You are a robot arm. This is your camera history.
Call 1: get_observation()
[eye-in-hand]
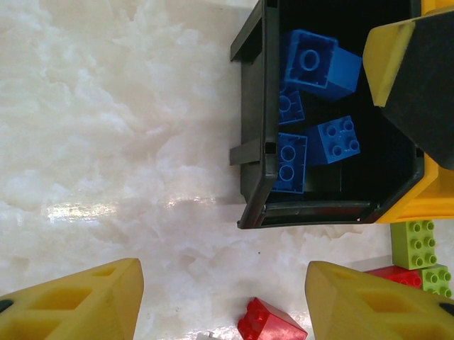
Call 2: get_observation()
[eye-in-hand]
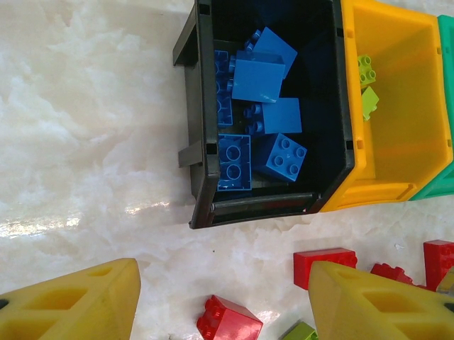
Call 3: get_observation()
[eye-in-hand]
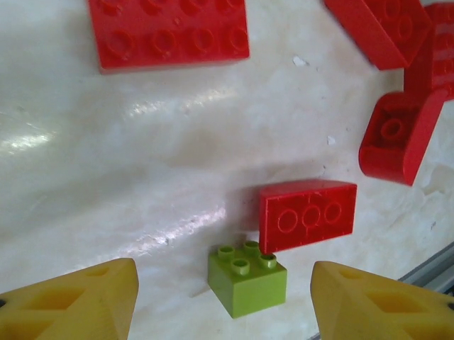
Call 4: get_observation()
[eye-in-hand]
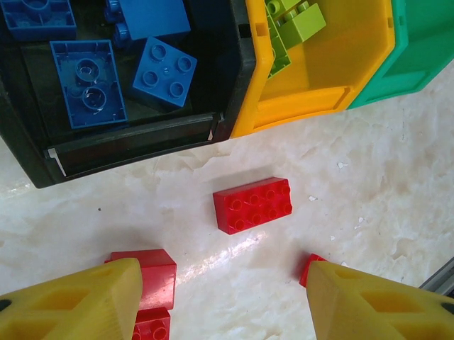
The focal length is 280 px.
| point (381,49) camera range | 199 millimeters. |
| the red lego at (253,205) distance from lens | 224 millimeters. |
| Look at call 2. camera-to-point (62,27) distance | 217 millimeters. |
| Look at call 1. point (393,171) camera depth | 208 millimeters. |
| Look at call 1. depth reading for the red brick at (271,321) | 212 millimeters. |
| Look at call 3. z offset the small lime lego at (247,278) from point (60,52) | 23 millimeters. |
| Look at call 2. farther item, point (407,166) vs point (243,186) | Point (407,166). |
